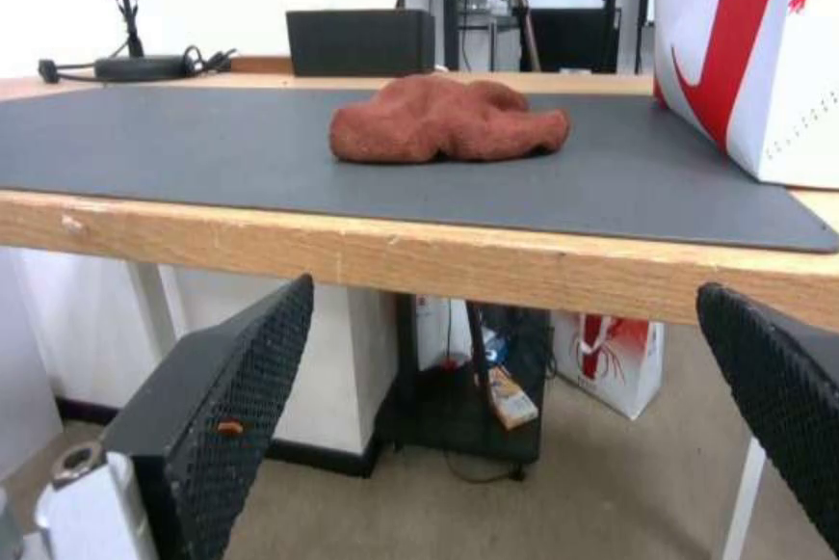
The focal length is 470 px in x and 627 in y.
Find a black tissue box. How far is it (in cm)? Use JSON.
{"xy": [332, 42], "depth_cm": 77.5}
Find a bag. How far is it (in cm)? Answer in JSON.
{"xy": [791, 23], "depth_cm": 23.9}
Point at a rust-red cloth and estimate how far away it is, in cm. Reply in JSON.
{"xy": [460, 129], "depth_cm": 29.1}
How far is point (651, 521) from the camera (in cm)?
105.5
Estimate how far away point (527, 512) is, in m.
1.084
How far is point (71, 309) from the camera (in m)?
1.216
